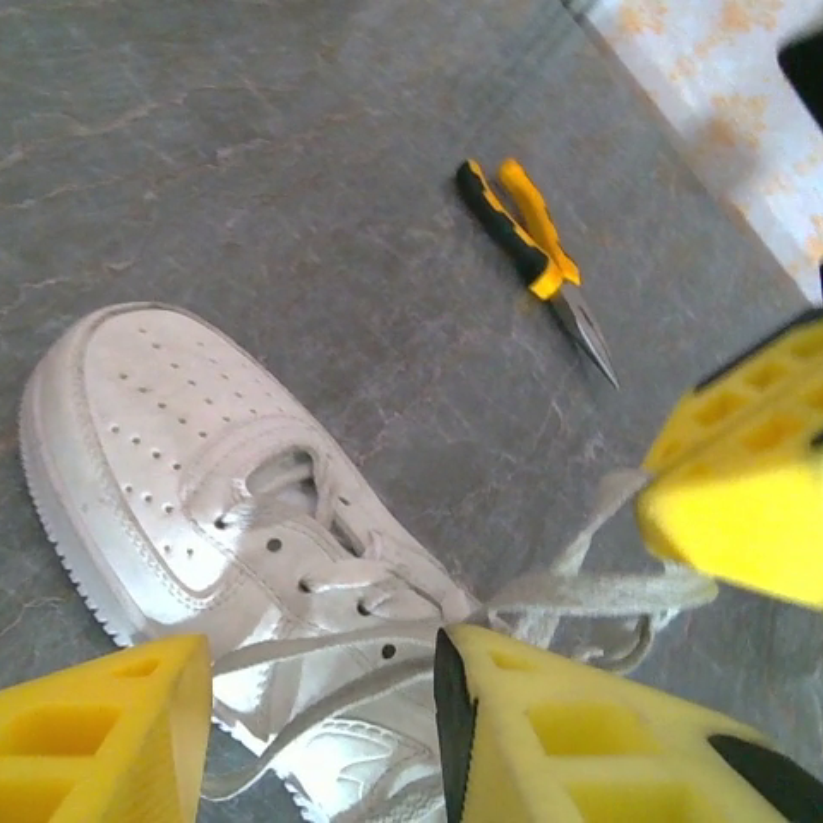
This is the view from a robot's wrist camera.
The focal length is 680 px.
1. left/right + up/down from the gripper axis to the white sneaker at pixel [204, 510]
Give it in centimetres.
3.1 centimetres to the left and 2.6 centimetres down.
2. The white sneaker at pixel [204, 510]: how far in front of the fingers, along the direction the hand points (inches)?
3.0 inches.
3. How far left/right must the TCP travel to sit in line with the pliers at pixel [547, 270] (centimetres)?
12.8 centimetres to the right.
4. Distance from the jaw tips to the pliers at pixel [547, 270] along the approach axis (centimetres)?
32.0 centimetres.
